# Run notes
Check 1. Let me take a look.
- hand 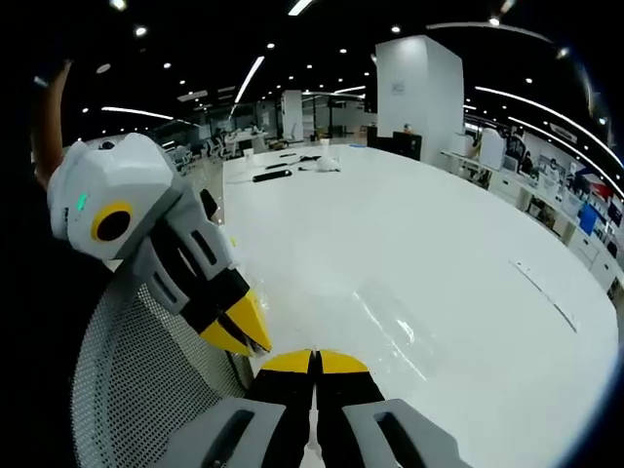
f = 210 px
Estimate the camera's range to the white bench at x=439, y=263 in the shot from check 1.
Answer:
351 millimetres
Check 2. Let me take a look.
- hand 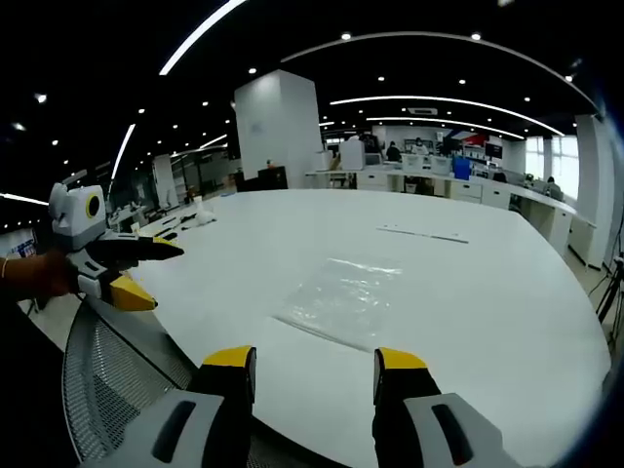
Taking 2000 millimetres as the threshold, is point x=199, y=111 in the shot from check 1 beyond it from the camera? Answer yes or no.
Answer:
yes
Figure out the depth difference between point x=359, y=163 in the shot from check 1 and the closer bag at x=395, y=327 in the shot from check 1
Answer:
764 millimetres
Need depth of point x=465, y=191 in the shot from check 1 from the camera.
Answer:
723 millimetres
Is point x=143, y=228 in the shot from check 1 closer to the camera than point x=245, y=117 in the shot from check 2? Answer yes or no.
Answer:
yes
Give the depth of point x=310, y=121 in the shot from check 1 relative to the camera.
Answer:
5623 millimetres
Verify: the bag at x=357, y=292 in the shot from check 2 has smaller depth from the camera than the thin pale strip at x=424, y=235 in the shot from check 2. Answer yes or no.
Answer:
yes
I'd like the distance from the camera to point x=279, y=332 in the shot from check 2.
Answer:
287 millimetres
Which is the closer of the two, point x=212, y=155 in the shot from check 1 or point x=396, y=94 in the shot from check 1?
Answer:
point x=396, y=94 in the shot from check 1
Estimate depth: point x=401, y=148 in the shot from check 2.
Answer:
5658 millimetres
